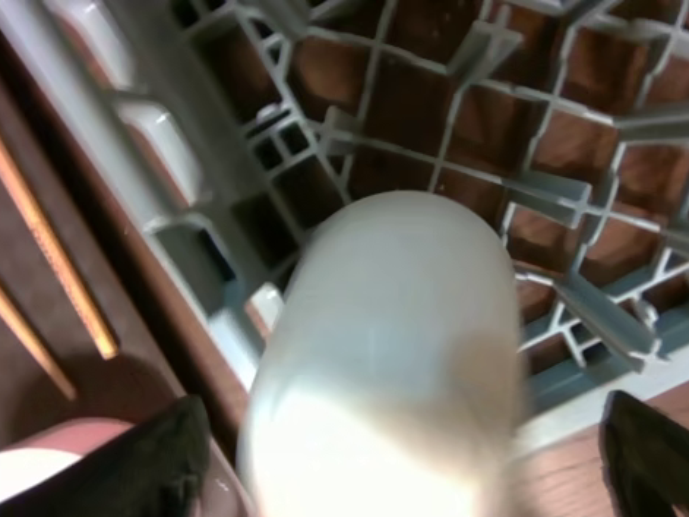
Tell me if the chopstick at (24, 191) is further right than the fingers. nope
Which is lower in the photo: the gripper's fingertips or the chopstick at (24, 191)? the gripper's fingertips
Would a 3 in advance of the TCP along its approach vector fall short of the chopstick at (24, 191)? yep
